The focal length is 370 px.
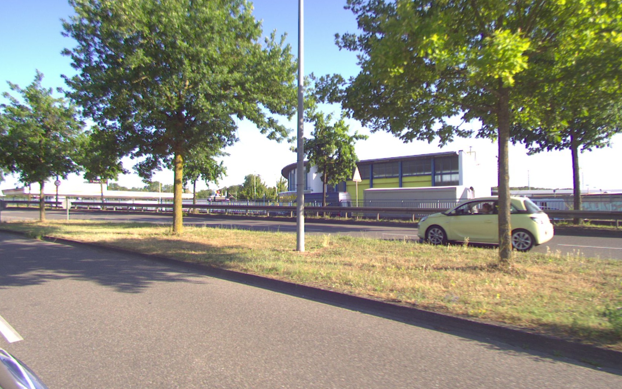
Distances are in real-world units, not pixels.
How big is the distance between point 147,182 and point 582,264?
14667 mm

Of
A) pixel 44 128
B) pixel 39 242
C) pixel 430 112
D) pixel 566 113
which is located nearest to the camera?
pixel 430 112

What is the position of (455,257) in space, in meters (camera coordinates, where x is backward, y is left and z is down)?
(-7.87, -3.11, 1.32)

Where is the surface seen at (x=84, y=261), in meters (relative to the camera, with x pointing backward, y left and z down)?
(-9.18, 5.53, 1.58)

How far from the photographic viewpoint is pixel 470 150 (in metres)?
36.0

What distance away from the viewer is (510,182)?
21.4 feet

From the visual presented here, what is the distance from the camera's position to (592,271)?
6.33 meters

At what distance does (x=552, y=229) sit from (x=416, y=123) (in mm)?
5193

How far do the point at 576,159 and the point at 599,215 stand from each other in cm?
655

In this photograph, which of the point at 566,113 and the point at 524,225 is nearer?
the point at 566,113

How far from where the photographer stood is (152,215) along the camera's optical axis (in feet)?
97.9

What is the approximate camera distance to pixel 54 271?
8.01 metres

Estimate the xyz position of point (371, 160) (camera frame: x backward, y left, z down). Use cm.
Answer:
(-3552, -583, -313)

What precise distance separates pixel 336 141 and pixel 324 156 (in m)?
1.52

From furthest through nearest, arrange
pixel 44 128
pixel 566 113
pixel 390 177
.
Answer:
pixel 390 177, pixel 44 128, pixel 566 113

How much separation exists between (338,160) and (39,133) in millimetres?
15588

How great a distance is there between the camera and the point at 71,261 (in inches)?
365

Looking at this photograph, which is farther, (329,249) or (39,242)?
(39,242)

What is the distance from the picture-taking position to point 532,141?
1503cm

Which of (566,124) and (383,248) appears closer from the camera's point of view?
(566,124)

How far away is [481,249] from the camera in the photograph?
28.7ft

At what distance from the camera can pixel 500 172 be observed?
258 inches

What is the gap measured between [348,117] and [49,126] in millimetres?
19700
